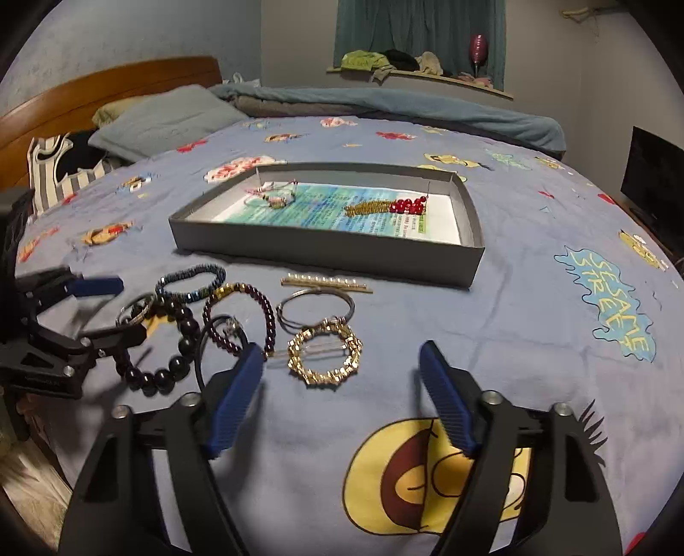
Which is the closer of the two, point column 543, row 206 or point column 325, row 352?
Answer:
point column 325, row 352
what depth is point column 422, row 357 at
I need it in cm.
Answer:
11.2
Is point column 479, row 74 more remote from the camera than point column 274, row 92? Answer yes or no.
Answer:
Yes.
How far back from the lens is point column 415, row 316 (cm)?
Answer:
16.0
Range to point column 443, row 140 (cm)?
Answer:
68.6
